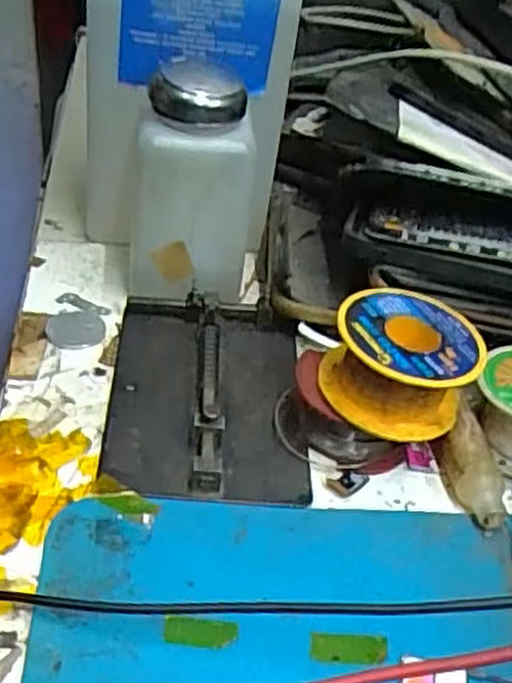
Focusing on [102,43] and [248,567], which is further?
[102,43]

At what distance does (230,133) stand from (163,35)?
0.06 meters

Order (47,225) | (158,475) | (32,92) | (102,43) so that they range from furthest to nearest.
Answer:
(32,92), (47,225), (102,43), (158,475)

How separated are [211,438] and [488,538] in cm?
10.7

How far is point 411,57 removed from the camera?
40.7 centimetres

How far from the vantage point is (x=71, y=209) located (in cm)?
47.0

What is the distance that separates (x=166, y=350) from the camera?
354 millimetres

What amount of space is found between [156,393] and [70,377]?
0.04 m

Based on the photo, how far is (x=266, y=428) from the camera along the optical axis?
318 millimetres

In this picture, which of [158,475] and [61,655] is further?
[158,475]

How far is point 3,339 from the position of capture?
163.1cm

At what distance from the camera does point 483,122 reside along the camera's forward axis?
0.39 metres

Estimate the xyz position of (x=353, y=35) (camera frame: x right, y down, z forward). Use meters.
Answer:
(0.059, -0.187, 0.507)

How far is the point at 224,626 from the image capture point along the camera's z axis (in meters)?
0.24

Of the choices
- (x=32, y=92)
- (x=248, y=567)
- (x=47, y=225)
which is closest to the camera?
(x=248, y=567)

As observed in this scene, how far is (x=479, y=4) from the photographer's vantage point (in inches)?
17.24

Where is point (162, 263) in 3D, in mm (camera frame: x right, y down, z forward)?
(-43, -35, 365)

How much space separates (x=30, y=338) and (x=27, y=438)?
65 millimetres

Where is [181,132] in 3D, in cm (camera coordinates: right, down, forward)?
(-3.2, -8.7, 33.9)

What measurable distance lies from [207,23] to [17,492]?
0.22 metres

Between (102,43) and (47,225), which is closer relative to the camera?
(102,43)

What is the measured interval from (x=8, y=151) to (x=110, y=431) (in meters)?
1.30

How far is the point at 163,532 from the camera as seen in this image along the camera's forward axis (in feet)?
0.88
